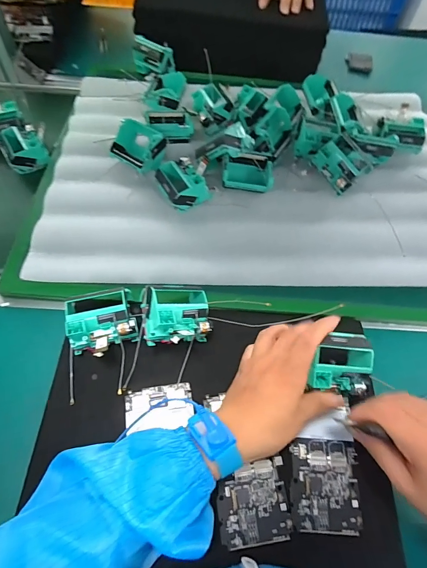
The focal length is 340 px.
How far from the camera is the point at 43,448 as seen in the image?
1.049ft

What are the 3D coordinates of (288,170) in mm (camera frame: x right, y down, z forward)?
(113, -171, 505)

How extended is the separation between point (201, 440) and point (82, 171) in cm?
40.4

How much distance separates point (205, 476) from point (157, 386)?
4.59 inches

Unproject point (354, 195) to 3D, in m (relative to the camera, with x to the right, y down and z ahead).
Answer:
(0.206, -0.130, 0.493)

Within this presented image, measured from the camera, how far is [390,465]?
0.270 meters

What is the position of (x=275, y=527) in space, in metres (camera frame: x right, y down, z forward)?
(0.055, 0.218, 0.301)

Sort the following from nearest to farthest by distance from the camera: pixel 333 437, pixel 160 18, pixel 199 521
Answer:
pixel 199 521 < pixel 333 437 < pixel 160 18

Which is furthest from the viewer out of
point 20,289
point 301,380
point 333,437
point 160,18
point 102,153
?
point 160,18

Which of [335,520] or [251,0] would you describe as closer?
[335,520]

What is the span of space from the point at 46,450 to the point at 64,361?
85 millimetres

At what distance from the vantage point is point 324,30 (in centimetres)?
59.5

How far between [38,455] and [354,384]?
0.311 meters

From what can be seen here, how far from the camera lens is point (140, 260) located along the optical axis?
0.422m

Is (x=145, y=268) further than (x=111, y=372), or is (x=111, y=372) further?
(x=145, y=268)

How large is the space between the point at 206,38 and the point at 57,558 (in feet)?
2.571

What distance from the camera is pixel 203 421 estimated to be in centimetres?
27.2

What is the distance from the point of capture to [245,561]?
24.2cm

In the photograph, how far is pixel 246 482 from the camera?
0.315m

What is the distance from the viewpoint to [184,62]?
2.183 ft

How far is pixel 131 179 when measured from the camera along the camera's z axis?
47.6cm

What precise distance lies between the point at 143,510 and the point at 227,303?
208 millimetres

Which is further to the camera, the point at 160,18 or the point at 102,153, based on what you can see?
the point at 160,18
